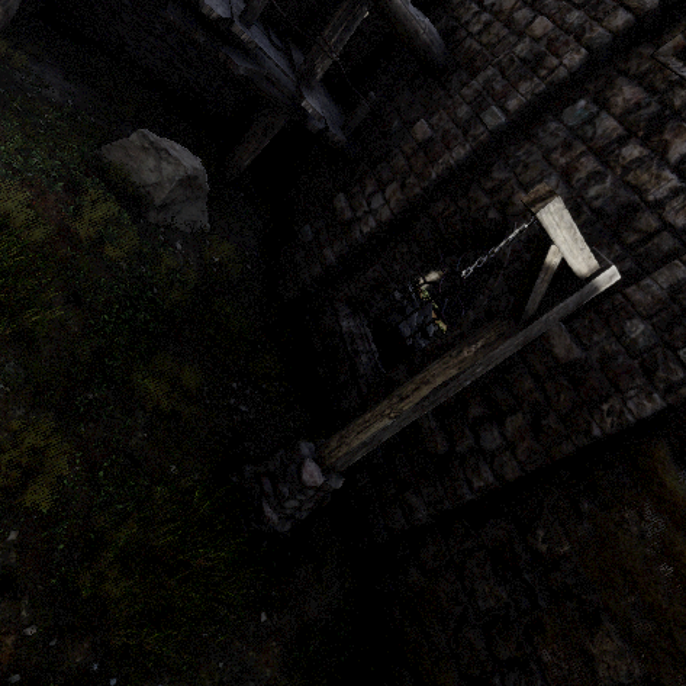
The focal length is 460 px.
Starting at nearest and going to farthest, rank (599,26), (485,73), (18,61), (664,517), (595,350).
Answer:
(664,517) < (595,350) < (18,61) < (599,26) < (485,73)

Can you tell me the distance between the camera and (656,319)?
5.28 m

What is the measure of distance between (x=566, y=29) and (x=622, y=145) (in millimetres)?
2277

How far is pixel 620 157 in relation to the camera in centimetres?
634

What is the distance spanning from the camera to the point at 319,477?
17.3ft

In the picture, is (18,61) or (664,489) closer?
(664,489)

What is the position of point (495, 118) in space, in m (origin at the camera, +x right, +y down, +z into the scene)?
(2.40, -3.59, 7.30)

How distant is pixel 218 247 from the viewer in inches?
309

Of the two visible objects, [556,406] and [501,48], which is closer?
[556,406]

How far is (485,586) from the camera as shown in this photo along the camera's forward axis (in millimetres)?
5871

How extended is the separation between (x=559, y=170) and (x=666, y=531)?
15.6 feet

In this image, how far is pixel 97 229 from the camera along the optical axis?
5.43 meters

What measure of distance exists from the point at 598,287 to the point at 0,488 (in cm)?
558

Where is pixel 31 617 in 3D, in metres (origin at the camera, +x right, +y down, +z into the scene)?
(-2.56, 2.23, 3.80)

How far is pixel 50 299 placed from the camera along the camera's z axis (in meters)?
4.84

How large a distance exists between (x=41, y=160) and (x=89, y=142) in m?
1.02

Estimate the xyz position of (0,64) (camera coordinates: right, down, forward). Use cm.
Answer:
(-463, -376, 580)

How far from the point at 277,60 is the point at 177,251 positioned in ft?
13.3

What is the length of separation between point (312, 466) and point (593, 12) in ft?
25.3

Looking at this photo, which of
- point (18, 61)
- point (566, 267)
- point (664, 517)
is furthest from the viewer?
point (18, 61)

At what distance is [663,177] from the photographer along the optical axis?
5.95 m

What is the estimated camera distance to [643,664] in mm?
4842

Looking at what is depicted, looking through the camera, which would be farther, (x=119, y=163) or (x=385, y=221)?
(x=385, y=221)
